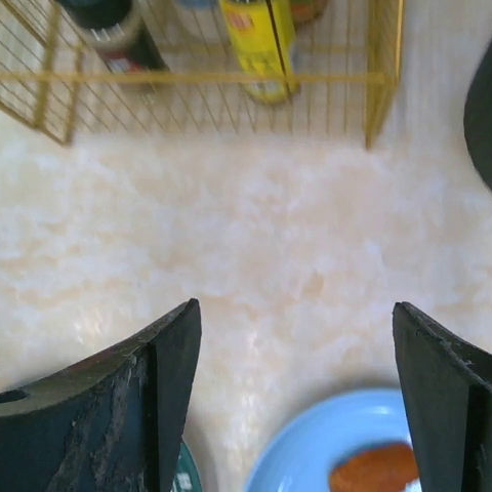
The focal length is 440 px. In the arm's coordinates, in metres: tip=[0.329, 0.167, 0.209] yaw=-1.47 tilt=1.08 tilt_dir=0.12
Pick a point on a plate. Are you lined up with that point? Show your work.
Plate: at (357, 420)
Going straight down, the gripper lands at: (311, 328)
Offset right in the picture ≈ 0.033 m
Offset up in the picture ≈ -0.065 m
Picture right, in the arm's axes = (cos(yaw), sin(yaw)) = (cos(-1.47), sin(-1.47)) = (0.101, -0.995)
Picture up, in the arm's axes = (-sin(yaw), cos(yaw)) = (0.995, 0.101)
Move = offset right * picture right + offset up * picture up = 0.033 * (0.101, -0.995) + (-0.065) * (0.995, 0.101) = (-0.061, -0.039) m
New position = tip + move = (0.329, 0.167) + (-0.061, -0.039) = (0.268, 0.128) m
Length of the move = sqrt((-0.061)^2 + (-0.039)^2) = 0.072 m
Lined up (within 0.02 m)? 0.072 >= 0.02, so no
